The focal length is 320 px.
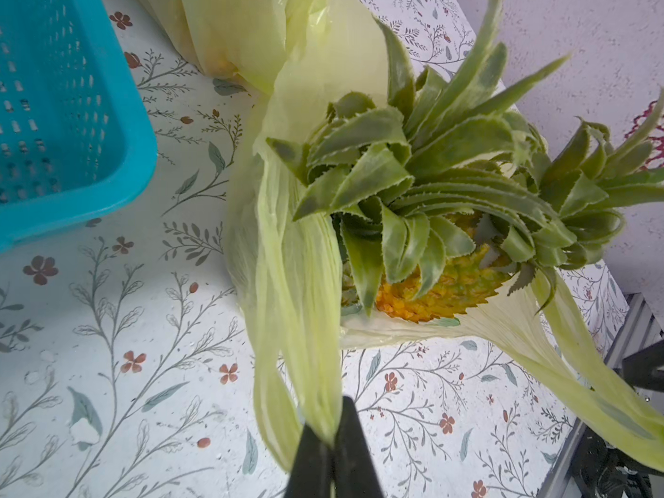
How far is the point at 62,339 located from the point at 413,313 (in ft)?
0.700

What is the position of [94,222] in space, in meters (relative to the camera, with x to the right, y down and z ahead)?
(-0.165, -0.018, 0.225)

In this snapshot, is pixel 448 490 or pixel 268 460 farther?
pixel 448 490

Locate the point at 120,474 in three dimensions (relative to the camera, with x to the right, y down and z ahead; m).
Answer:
(-0.125, 0.125, 0.197)

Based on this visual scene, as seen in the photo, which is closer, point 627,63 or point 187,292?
point 187,292

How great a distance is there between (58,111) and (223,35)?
128mm

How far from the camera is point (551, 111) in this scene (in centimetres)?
60.0

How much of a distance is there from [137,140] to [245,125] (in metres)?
0.153

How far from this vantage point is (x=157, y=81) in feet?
0.887

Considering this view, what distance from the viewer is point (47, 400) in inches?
7.54

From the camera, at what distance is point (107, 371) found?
0.680 feet

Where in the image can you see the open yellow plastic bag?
(291, 268)

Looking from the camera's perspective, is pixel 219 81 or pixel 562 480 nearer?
pixel 219 81

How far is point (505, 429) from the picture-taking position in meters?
0.339

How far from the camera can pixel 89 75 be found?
0.165 meters

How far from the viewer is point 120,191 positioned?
0.143m

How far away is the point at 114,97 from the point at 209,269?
0.416 ft

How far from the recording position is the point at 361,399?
0.274 m
